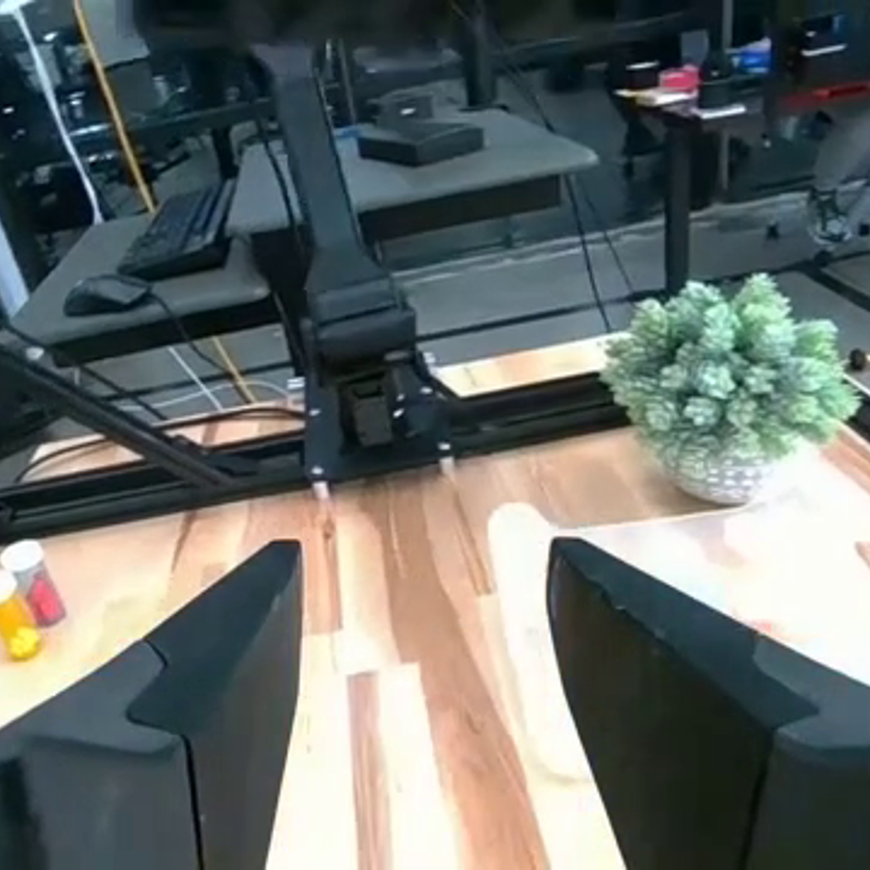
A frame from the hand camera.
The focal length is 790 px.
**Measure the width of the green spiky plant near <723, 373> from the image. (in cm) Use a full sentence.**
Measured across, the green spiky plant near <723, 373> comes to 13.2 cm.

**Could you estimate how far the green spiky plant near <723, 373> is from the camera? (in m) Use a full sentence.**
From the lens, the green spiky plant near <723, 373> is about 0.479 m away.

